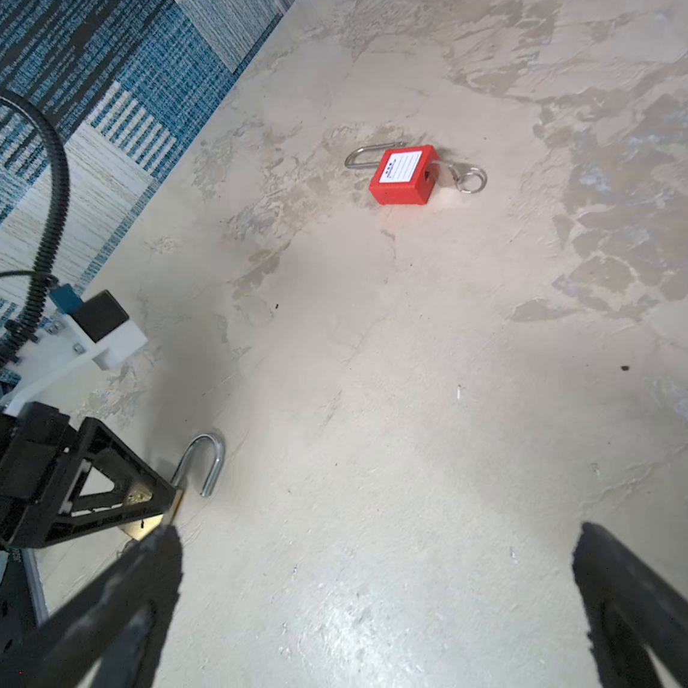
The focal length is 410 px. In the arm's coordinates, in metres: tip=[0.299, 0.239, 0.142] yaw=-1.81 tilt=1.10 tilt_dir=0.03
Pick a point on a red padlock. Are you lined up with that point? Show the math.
Red padlock: pixel (401, 174)
Going straight down, the gripper lands at: (504, 574)
Gap right in the image ≈ -0.027 m
Gap up in the image ≈ 0.247 m
Image right, in the arm's axes = (cos(yaw), sin(yaw)) = (cos(-1.81), sin(-1.81)) = (-0.237, -0.972)
Image up, in the arm's axes = (-sin(yaw), cos(yaw)) = (0.972, -0.237)
Move = gap right * image right + gap up * image up = -0.027 * (-0.237, -0.972) + 0.247 * (0.972, -0.237) = (0.246, -0.032) m
Goal = tip + move = (0.299, 0.239) + (0.246, -0.032) = (0.545, 0.207) m
Length of the move = sqrt(0.246^2 + (-0.032)^2) = 0.248 m
Lined up (within 0.02 m)? 0.248 >= 0.02, so no
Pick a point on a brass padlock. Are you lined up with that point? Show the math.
Brass padlock: pixel (211, 460)
Going straight down, the gripper lands at: (504, 574)
Gap right in the image ≈ -0.210 m
Gap up in the image ≈ 0.077 m
Image right, in the arm's axes = (cos(yaw), sin(yaw)) = (cos(-1.81), sin(-1.81)) = (-0.237, -0.972)
Image up, in the arm's axes = (-sin(yaw), cos(yaw)) = (0.972, -0.237)
Move = gap right * image right + gap up * image up = -0.210 * (-0.237, -0.972) + 0.077 * (0.972, -0.237) = (0.125, 0.186) m
Goal = tip + move = (0.299, 0.239) + (0.125, 0.186) = (0.424, 0.425) m
Length of the move = sqrt(0.125^2 + 0.186^2) = 0.224 m
Lined up (within 0.02 m)? 0.224 >= 0.02, so no
